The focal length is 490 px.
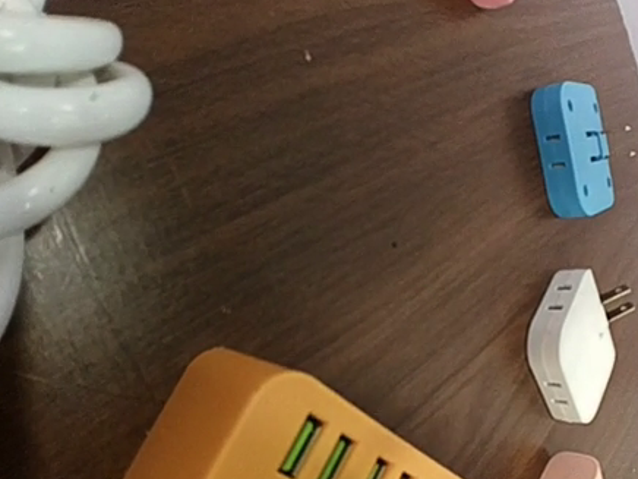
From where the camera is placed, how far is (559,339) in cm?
17.9

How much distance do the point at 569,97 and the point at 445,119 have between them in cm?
8.3

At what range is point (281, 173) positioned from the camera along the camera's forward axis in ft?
0.408

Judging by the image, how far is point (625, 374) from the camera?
27.5 cm

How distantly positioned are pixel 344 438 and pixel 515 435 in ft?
0.421

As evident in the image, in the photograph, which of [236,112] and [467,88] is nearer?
[236,112]

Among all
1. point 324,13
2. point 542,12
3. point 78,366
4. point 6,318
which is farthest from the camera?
point 542,12

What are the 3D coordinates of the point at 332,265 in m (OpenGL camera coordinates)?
(0.004, -0.007, -0.132)

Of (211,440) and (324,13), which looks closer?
(211,440)

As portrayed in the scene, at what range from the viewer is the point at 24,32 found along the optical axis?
0.174 feet

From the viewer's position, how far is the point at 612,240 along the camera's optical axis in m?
0.265

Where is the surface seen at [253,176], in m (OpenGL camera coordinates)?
(-0.016, 0.015, -0.119)

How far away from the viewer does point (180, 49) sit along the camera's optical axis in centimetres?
10.9

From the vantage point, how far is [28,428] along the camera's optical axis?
82 mm

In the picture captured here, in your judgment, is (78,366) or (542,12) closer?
(78,366)

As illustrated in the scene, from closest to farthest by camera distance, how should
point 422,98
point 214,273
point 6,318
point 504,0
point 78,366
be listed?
point 6,318, point 78,366, point 214,273, point 422,98, point 504,0

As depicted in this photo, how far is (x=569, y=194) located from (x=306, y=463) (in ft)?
0.581

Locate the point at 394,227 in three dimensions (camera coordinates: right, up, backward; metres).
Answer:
(0.023, 0.004, -0.147)

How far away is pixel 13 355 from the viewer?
83 mm

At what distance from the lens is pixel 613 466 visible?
0.866ft

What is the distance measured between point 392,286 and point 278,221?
0.043m

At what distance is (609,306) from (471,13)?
185 mm

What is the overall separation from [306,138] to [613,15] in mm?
340
